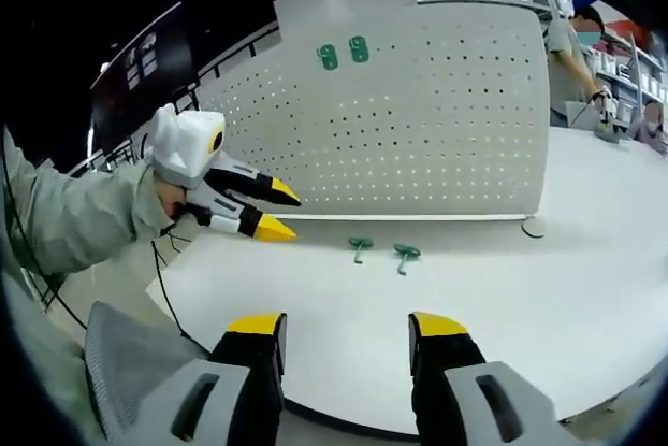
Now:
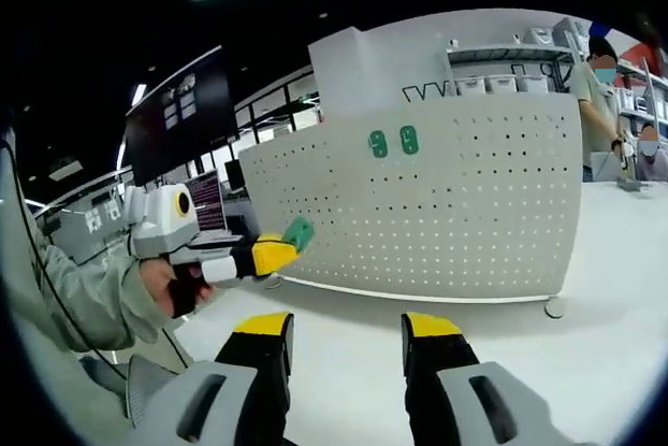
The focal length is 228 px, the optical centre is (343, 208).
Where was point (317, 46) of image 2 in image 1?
[283, 1]
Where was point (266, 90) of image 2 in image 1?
[231, 51]
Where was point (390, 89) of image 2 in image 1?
hidden
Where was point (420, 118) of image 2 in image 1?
[369, 28]
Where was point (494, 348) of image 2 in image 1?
[475, 264]
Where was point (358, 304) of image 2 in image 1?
[323, 231]
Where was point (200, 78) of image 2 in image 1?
[161, 38]
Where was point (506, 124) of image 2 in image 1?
[461, 31]
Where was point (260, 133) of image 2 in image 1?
hidden
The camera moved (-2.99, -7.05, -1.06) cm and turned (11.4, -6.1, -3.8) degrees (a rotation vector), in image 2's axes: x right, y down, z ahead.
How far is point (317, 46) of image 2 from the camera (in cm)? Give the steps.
Same point in image 1: (283, 1)
Lens distortion: too large to triangulate
Depth by eye ≈ 252.4 cm
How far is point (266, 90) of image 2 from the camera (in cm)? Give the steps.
Same point in image 1: (231, 51)
Lens distortion: too large to triangulate
Depth by eye ≈ 394.5 cm
